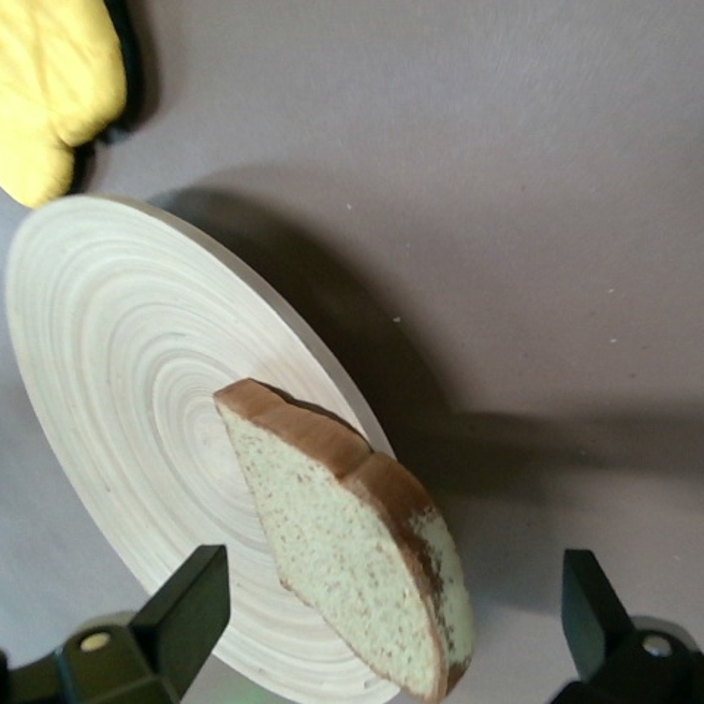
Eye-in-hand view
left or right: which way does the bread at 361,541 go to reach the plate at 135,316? left
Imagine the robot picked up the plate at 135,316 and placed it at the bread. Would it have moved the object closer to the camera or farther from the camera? closer
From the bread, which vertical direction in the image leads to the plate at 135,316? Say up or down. up
